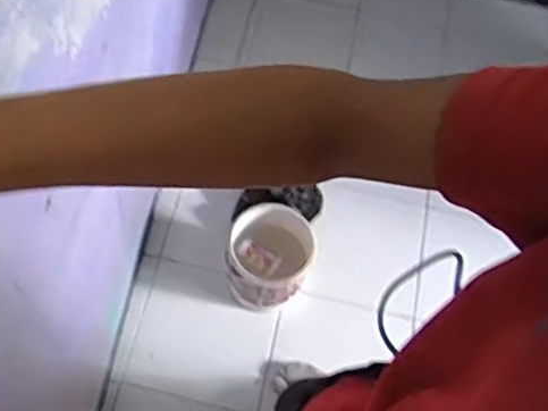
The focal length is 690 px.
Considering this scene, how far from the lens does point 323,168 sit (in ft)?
1.29

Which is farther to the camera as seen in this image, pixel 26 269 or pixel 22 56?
pixel 26 269

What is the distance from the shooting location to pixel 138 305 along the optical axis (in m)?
1.54

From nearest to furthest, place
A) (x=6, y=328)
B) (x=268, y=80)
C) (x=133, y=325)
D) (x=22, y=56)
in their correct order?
(x=268, y=80), (x=22, y=56), (x=6, y=328), (x=133, y=325)

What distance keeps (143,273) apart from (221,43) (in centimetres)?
80.1

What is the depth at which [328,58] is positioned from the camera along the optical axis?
7.355 ft

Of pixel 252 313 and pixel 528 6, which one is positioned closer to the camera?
pixel 252 313

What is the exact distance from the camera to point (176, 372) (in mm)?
1562

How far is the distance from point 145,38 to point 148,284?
23.84 inches

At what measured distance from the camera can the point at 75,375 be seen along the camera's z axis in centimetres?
132.6

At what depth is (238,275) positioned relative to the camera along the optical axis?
4.823ft

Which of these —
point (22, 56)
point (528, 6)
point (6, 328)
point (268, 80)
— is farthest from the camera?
point (528, 6)

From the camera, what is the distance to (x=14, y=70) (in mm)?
624

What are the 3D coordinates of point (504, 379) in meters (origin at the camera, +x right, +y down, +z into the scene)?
(0.238, 0.181, 0.733)

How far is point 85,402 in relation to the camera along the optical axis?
4.383ft

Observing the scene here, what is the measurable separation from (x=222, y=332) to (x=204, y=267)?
0.515ft

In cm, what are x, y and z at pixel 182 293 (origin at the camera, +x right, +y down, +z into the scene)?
(-21.3, 20.4, 157.5)

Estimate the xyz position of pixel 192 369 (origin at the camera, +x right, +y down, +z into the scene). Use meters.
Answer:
(-0.189, 0.379, 1.575)

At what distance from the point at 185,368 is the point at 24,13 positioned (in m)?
1.10

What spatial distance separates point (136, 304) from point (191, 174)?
120.6cm

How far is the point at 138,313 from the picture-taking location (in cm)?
155.0

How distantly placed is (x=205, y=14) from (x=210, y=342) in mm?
934

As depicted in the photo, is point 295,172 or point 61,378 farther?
point 61,378
